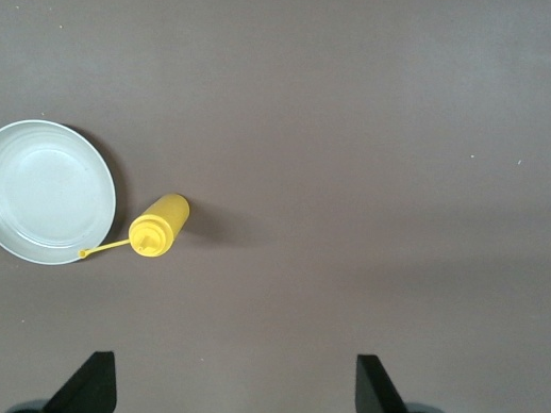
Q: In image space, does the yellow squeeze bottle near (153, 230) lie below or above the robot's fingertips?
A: above
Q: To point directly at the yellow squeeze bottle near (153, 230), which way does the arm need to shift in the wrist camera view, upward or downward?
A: up
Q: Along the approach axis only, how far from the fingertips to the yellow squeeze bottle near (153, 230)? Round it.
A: 27 cm
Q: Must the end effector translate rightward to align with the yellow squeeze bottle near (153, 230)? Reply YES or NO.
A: NO
